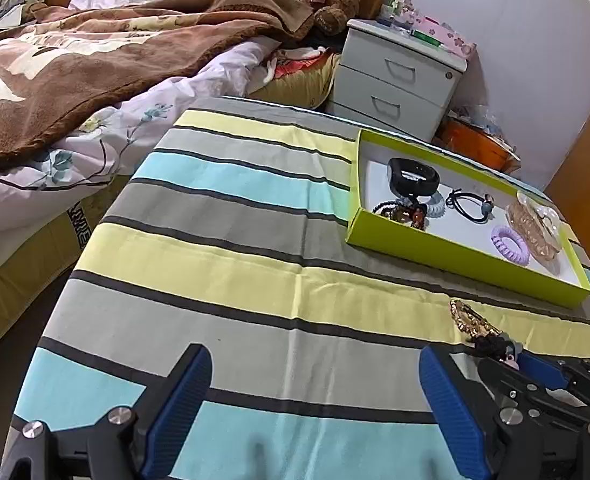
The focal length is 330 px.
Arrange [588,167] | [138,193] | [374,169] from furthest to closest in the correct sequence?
[588,167], [374,169], [138,193]

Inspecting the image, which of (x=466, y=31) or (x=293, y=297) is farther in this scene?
(x=466, y=31)

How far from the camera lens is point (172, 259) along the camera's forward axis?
0.688 ft

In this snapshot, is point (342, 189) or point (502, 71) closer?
point (342, 189)

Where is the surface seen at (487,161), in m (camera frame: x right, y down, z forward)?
(0.765, -0.328, 1.147)

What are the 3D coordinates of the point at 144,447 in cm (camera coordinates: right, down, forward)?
(-3.7, 4.8, 6.2)

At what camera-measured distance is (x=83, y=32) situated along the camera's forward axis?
0.880 m

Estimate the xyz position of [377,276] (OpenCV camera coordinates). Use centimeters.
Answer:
(6.1, 2.6, 23.7)

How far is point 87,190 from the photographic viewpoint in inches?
16.13

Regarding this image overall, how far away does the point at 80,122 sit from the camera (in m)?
0.401

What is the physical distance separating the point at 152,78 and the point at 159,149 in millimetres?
353

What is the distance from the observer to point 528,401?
13.9 centimetres

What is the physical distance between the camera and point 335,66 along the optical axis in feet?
3.349

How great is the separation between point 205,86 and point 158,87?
0.298 ft

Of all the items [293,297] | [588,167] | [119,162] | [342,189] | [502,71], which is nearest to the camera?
[293,297]

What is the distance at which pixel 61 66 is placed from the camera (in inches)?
19.50

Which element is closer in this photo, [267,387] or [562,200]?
[267,387]

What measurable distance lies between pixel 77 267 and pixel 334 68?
3.493ft

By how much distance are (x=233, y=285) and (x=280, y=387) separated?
7.1 centimetres

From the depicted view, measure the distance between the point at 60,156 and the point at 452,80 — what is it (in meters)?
1.021

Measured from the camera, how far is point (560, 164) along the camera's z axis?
3.805 ft

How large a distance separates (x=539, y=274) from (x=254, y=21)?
918 millimetres

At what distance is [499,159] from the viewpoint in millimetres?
1123
